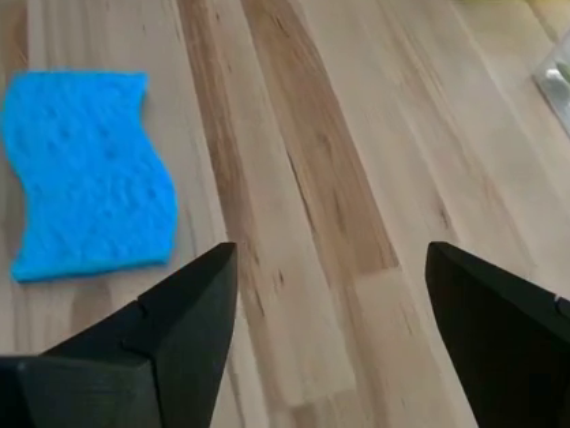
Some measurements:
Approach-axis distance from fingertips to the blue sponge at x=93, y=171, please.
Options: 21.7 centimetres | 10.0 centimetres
10.0 centimetres
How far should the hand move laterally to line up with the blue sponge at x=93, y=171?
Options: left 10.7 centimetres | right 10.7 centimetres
left 10.7 centimetres
